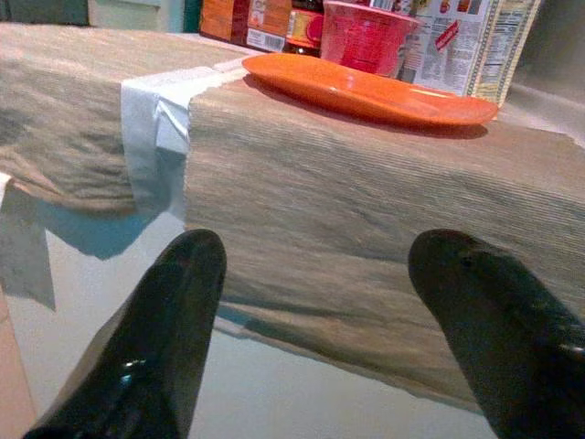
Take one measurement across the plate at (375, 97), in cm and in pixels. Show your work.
Actual size ~ 19.0 cm
Edges: (243, 64), (479, 123)
Size in pixels = sqrt((479 - 243)**2 + (123 - 64)**2) = 243 px
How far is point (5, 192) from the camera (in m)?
0.291
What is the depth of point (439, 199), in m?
0.211
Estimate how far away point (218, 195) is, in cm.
22.9
